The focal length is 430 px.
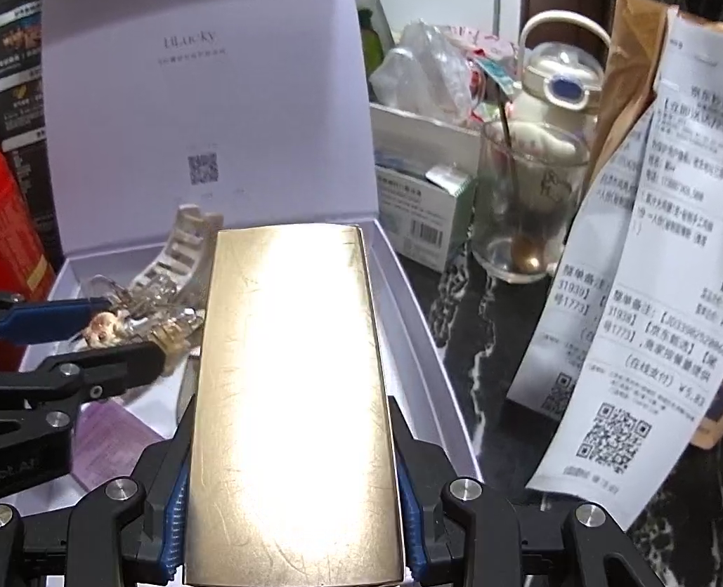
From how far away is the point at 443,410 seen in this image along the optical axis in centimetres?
19.5

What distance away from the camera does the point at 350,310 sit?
4.35 inches

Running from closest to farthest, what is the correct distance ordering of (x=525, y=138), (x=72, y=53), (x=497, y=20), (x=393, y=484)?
(x=393, y=484) < (x=72, y=53) < (x=525, y=138) < (x=497, y=20)

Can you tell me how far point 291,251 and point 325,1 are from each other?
217 millimetres

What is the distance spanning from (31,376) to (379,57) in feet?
1.616

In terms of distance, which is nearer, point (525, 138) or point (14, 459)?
point (14, 459)

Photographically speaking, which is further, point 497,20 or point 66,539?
point 497,20

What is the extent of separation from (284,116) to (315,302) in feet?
0.621

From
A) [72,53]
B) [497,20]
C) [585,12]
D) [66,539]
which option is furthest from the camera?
[585,12]

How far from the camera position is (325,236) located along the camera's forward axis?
0.125 metres

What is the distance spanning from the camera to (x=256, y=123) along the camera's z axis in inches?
10.02

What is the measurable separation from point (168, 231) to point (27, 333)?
0.139 m

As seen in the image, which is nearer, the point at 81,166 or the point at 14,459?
the point at 14,459

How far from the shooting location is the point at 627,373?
183 mm

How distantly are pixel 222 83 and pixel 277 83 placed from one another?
36 millimetres

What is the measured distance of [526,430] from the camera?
0.780 ft

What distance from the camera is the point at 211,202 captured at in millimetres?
263

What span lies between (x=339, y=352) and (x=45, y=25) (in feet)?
1.017

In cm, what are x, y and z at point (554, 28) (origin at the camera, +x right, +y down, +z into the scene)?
(18.4, -23.5, 31.0)

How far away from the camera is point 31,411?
9.0 cm

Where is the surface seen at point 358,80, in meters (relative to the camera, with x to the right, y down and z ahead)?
(0.002, -0.139, 0.260)

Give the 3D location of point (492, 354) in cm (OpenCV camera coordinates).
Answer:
(8.9, 4.0, 28.1)

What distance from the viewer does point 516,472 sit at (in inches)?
8.59
